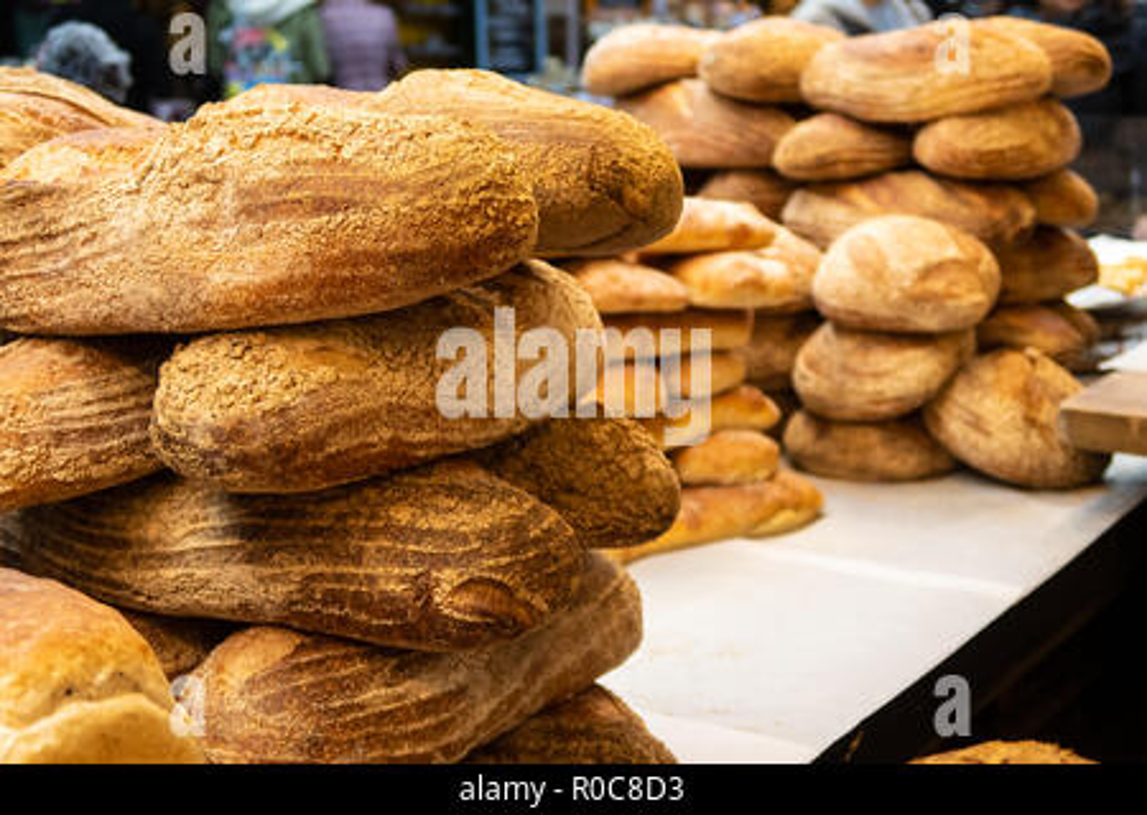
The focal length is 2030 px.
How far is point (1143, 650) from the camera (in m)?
2.314
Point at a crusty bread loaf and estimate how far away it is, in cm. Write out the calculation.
Pixel: (406, 686)
Opposite edges: (207, 727), (641, 635)
Span in pixels = sqrt((641 - 207)^2 + (727 - 635)^2) = 444 px
Real span ≈ 32.3 cm
Distance from the camera = focal length * real span / span in pixels = 2030 * 32.3 / 444 = 147.7 cm
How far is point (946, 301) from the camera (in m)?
2.314
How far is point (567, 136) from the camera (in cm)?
148.3
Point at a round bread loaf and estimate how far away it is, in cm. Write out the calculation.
Pixel: (906, 278)
Opposite edges: (816, 278), (997, 278)
Span in pixels = 997 - 816 = 181 px
Real span ≈ 20.9 cm
Distance from the camera = focal length * real span / span in pixels = 2030 * 20.9 / 181 = 234.4 cm
